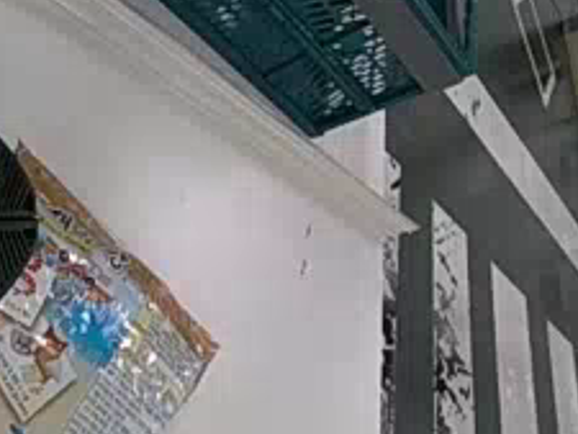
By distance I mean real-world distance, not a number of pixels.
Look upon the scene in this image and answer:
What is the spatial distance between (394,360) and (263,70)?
185.7 cm

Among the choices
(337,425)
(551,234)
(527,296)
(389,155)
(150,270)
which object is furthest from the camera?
(551,234)

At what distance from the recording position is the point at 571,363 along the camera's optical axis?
4.18 m

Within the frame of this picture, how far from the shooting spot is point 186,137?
42.1 centimetres

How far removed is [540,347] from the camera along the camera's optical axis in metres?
3.69

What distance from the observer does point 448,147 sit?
125.48 inches

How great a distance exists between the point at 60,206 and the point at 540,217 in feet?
15.09

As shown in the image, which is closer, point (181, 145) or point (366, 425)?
point (181, 145)

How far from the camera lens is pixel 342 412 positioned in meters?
0.51

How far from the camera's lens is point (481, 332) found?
9.659 ft

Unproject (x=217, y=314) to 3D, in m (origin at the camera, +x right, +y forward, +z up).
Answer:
(-0.054, 0.405, -0.071)

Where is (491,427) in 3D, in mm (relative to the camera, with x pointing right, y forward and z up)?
(940, 2783, -995)

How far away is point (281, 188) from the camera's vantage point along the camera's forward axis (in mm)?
508

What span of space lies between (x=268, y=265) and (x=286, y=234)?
42 millimetres

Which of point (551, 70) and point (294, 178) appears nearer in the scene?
point (294, 178)

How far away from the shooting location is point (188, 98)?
1.382 feet

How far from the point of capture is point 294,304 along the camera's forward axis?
1.587 ft

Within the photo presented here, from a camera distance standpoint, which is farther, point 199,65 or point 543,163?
point 543,163

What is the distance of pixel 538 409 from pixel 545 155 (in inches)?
96.84

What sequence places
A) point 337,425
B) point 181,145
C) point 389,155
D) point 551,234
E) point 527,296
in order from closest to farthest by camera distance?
1. point 181,145
2. point 337,425
3. point 389,155
4. point 527,296
5. point 551,234

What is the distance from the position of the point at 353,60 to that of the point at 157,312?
0.877 ft

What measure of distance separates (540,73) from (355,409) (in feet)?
19.76

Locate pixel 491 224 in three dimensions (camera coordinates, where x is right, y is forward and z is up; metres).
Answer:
(1.177, 3.494, -0.045)
